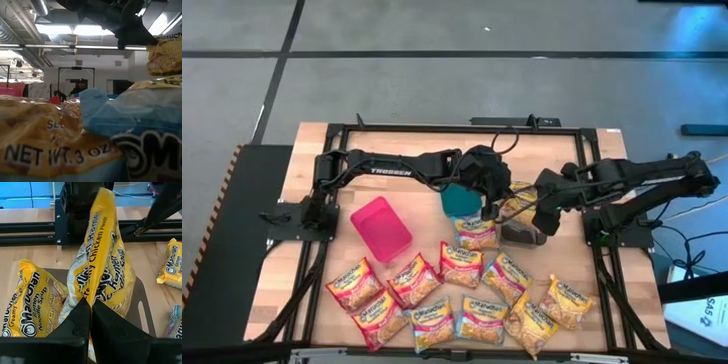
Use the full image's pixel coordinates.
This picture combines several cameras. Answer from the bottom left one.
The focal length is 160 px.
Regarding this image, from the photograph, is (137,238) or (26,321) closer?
(26,321)

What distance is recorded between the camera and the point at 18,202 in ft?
6.215

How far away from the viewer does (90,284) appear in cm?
10.3

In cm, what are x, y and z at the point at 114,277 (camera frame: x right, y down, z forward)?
(1.6, 0.3, 12.0)

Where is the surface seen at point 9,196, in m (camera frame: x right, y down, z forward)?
(-1.016, -0.957, 1.936)

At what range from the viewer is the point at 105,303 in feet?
0.359

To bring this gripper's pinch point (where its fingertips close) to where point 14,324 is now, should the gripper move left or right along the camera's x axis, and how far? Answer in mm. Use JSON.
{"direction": "left", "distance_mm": 90}

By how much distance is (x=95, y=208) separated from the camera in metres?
0.147

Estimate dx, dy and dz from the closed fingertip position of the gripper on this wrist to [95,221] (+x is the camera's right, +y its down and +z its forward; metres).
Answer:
(0.006, -0.063, 0.027)

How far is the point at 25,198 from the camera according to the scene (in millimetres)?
1956

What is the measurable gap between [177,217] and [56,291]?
1.520 ft

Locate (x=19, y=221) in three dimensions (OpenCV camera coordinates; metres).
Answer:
(-0.213, -0.155, 0.467)

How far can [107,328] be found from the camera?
0.066m

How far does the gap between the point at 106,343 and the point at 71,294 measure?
0.160 feet

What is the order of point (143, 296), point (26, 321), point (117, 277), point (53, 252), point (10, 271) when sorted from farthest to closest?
1. point (53, 252)
2. point (10, 271)
3. point (143, 296)
4. point (26, 321)
5. point (117, 277)

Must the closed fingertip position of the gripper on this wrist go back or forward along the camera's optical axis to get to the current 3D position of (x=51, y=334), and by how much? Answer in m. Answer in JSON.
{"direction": "back", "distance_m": 0.051}

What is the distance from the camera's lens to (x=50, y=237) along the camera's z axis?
0.414 meters

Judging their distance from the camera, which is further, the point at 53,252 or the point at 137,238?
the point at 137,238

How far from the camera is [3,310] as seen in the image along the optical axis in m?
0.296

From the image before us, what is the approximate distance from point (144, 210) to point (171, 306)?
0.359 m

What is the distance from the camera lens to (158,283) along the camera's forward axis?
1.250ft

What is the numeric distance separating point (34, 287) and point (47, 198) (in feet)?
6.873

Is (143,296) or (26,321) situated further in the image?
(143,296)

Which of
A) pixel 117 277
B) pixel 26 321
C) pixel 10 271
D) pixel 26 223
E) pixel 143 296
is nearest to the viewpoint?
pixel 117 277

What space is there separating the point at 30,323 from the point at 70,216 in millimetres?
267

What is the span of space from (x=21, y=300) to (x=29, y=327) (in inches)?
1.43

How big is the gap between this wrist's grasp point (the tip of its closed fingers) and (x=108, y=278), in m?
0.022
